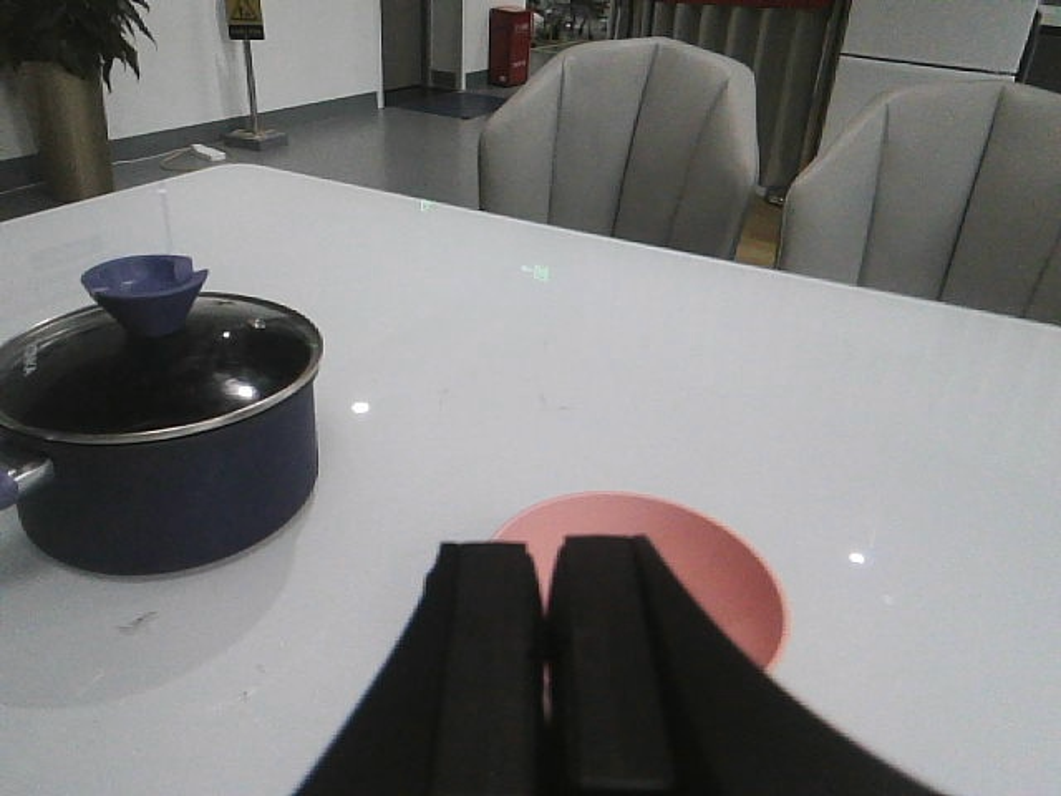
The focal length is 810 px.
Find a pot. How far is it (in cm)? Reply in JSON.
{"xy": [159, 427], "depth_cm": 38.6}
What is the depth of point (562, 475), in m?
0.528
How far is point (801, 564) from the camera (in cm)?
46.4
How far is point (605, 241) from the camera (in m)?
0.943
